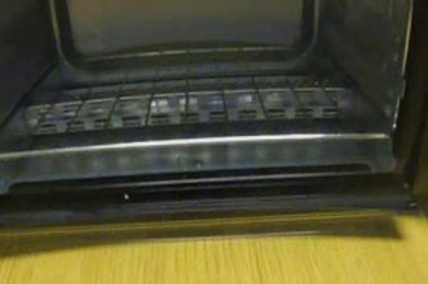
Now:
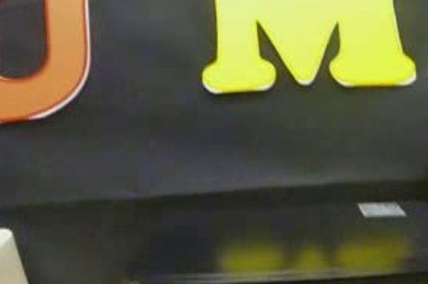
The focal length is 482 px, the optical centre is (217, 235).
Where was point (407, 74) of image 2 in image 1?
out of view
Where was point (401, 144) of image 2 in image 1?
out of view
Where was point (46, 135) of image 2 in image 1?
out of view
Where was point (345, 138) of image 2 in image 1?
out of view
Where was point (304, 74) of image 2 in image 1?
out of view
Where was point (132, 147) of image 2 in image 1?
out of view
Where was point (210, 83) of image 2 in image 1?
out of view
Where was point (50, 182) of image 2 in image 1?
out of view
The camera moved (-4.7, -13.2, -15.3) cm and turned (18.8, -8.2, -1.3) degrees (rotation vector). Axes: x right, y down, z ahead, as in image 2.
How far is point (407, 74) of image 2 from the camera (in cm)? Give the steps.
Match in image 1: out of view, so can't triangulate
Depth by eye ≈ 67.6 cm
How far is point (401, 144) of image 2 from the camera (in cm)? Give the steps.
Match in image 1: out of view, so can't triangulate
Depth by eye ≈ 70.2 cm
